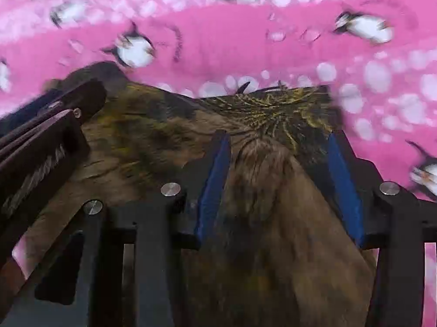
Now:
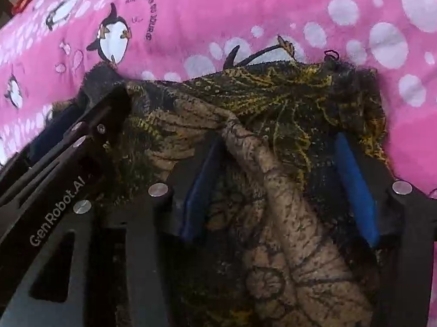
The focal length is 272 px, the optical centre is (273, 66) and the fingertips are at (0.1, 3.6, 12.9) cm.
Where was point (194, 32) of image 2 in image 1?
[217, 66]
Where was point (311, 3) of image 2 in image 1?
[305, 62]
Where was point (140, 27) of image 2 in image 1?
[166, 50]
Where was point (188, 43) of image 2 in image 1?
[209, 73]
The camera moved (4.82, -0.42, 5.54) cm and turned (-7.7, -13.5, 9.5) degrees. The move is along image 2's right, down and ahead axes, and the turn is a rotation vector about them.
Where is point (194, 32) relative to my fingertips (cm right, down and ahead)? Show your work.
In image 1: (217, 66)
Lens distortion: small
Without the rotation = (217, 66) rotated by (7.7, 13.5, -9.5) degrees = (279, 33)
Disparity in x = 279 - 194 = 85 px
Pixels from centre = 279 - 273 = 6 px
Depth = (focal length × move right - pixels from centre × move ahead) / disparity = (272 × 4.82 - 6 × 5.54) / 85 = (1311.04 - 33.24) / 85 = 1277.8 / 85 = 15.0 cm
Right of the camera ≈ -4.5 cm
Down from the camera ≈ -2.0 cm
Offset = (right, down, depth) - fingertips = (-4.5, -2.0, 15.0) - (0.1, 3.6, 12.9) = (-4.6, -5.6, 2.1) cm
If I closed now, would that point be between the fingertips? no
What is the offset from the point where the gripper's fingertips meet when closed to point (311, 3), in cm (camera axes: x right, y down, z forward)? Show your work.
In image 1: (305, 62)
Lens distortion: small
Without the rotation = (305, 62) rotated by (7.7, 13.5, -9.5) degrees = (369, 13)
Disparity in x = 369 - 311 = 58 px
Pixels from centre = 369 - 273 = 96 px
Depth = (focal length × move right - pixels from centre × move ahead) / disparity = (272 × 4.82 - 96 × 5.54) / 58 = (1311.04 - 531.84) / 58 = 779.2 / 58 = 13.4 cm
Right of the camera = (x - centre x) × depth / focal length = (311 - 273) × 13.4 / 272 = 1.9 cm
Down from the camera = (y - centre y) × depth / focal length = (3 - 66) × 13.4 / 272 = -3.1 cm
Offset = (right, down, depth) - fingertips = (1.9, -3.1, 13.4) - (0.1, 3.6, 12.9) = (1.8, -6.7, 0.5) cm
If I closed now, would that point be between the fingertips? no
